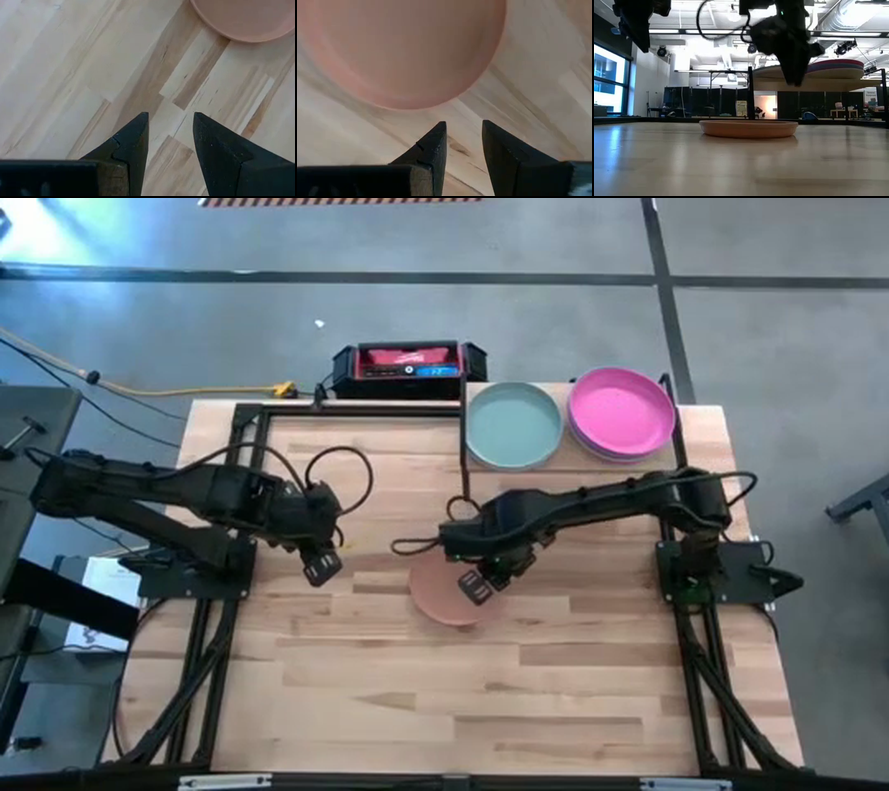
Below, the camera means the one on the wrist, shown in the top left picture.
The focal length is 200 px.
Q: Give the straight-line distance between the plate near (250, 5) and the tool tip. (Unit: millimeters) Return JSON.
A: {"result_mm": 262}
